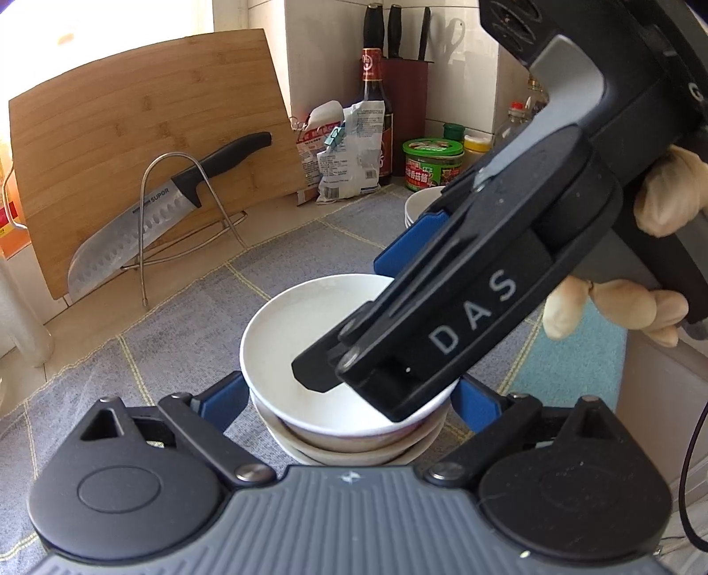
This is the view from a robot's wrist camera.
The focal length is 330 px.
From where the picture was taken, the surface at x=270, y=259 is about 15.0 in away.
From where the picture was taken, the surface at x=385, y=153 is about 20.3 in away.
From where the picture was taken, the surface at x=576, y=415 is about 2.9 in away.
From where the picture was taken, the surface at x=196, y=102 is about 12.2 in away.
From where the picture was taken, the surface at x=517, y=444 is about 2.9 in away.
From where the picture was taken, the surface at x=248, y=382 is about 5.1 in away.
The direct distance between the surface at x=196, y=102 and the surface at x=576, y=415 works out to 16.9 in.
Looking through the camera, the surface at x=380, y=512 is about 1.8 in away.
